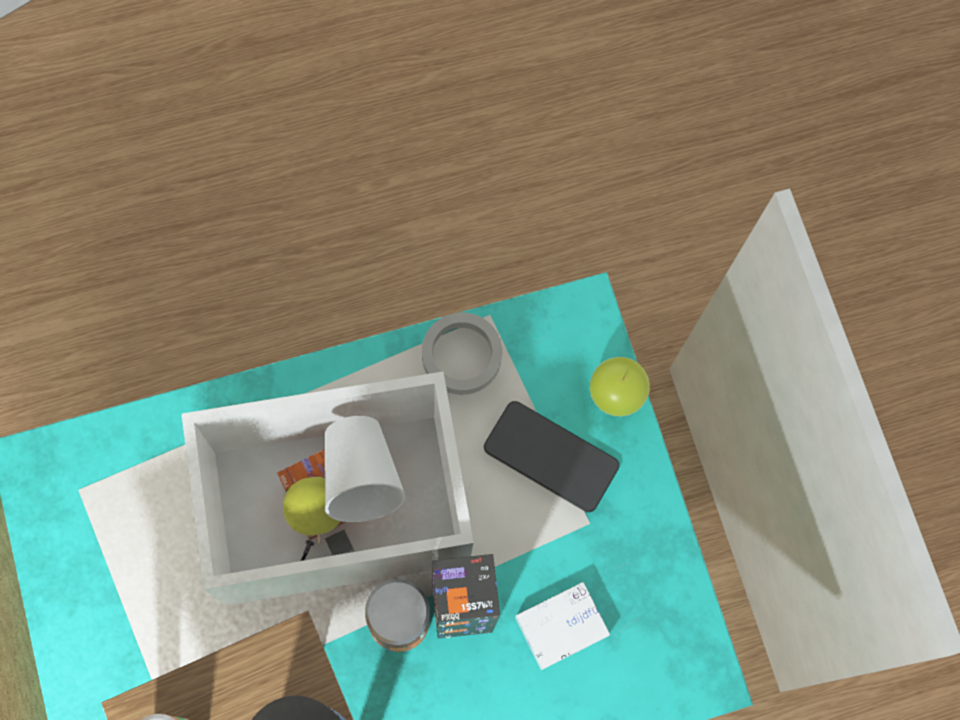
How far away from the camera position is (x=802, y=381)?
188.2cm

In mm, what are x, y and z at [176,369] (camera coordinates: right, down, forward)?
(-541, 17, 2550)

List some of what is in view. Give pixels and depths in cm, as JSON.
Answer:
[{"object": "cup", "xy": [359, 466], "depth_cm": 158.3}, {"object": "box", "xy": [562, 625], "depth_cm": 171.0}]

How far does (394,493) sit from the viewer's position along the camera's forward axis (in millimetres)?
1634

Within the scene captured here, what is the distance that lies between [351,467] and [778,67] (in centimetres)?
153.3

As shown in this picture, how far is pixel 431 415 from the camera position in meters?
1.78

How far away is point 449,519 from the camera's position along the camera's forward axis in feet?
5.79

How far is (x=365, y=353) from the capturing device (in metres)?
1.82

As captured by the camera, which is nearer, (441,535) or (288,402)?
(288,402)

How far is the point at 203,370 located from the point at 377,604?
103.2 centimetres

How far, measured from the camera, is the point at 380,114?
2699 millimetres

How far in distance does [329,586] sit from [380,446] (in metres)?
0.22

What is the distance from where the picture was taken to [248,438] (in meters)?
1.73

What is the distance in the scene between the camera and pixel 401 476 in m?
1.78

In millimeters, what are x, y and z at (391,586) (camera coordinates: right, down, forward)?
(-101, 258, 1632)

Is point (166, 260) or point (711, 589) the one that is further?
point (166, 260)

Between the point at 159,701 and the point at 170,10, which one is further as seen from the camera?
the point at 170,10

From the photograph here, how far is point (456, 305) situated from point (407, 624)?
41.66 inches
